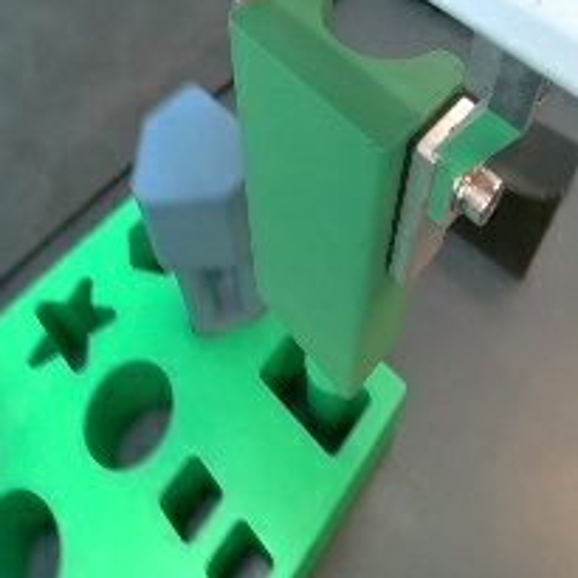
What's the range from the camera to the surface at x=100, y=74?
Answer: 410 millimeters.
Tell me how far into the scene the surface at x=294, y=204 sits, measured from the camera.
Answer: 150 millimeters.
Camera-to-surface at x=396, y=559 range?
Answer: 272 millimeters.
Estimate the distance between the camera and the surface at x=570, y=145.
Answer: 370 millimeters.
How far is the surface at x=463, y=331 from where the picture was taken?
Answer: 338 millimeters.
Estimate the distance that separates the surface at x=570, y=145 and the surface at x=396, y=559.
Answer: 300 millimeters.
